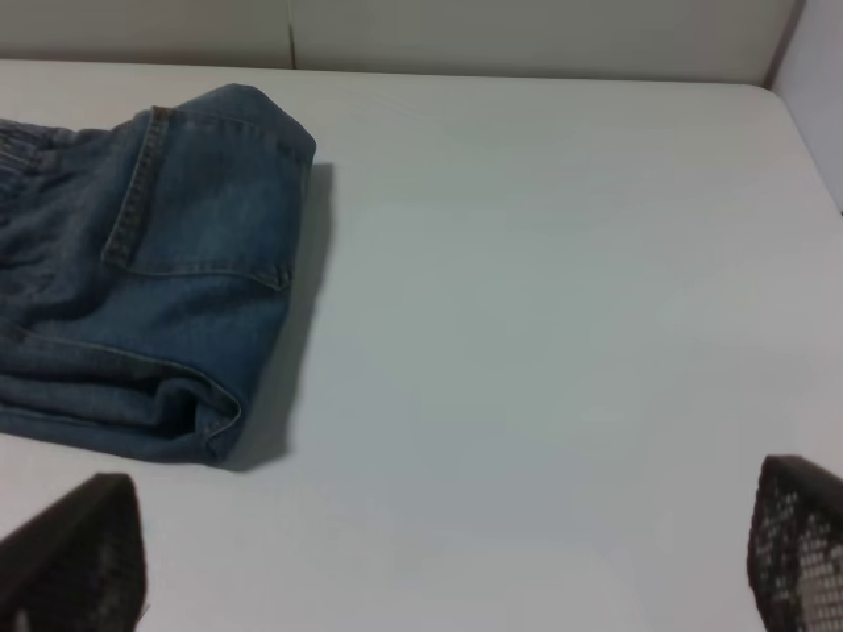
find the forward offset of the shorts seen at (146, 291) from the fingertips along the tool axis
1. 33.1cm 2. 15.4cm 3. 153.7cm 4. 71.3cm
1. 33.1cm
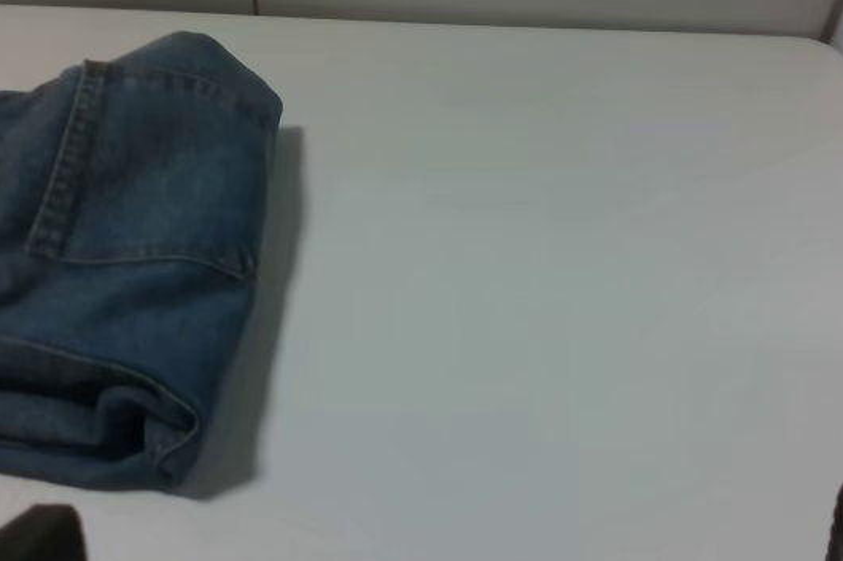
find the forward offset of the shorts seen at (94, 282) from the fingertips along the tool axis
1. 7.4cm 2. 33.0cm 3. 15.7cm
2. 33.0cm
